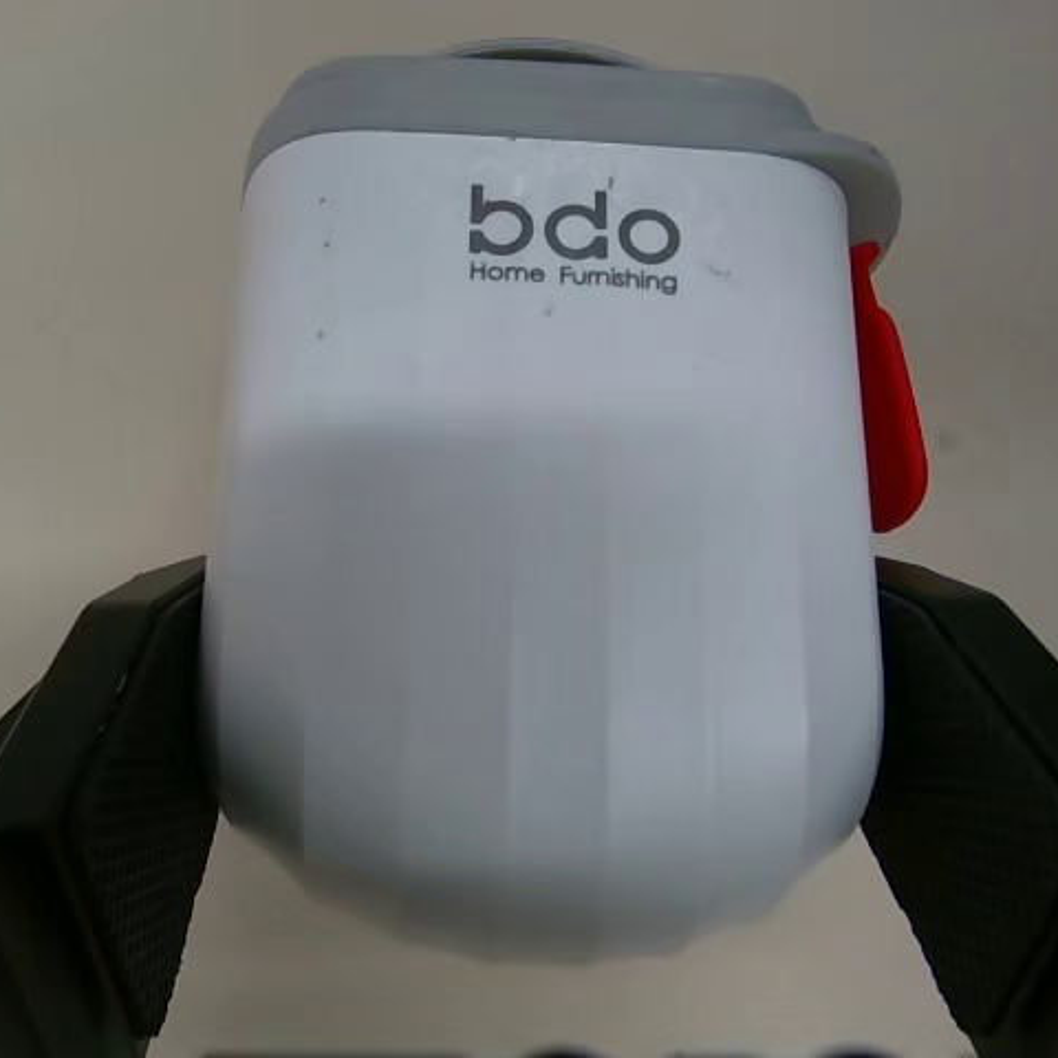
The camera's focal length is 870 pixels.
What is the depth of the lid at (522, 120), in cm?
8.7
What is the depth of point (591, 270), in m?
0.077
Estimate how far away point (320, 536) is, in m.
0.072
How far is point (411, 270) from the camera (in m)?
0.078
